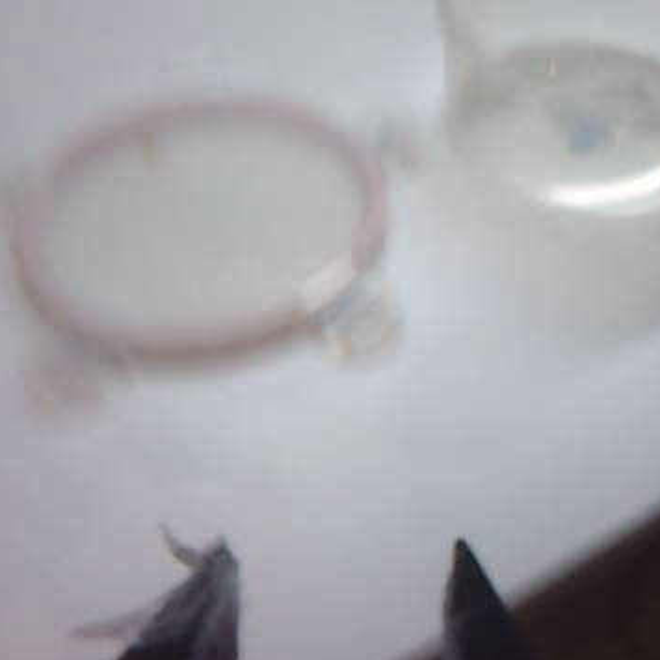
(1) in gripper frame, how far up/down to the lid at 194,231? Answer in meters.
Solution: 0.099 m down
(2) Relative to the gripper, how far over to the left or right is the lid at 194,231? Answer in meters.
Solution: 0.096 m to the left
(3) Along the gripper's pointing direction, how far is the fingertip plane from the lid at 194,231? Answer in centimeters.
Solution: 26.2 cm
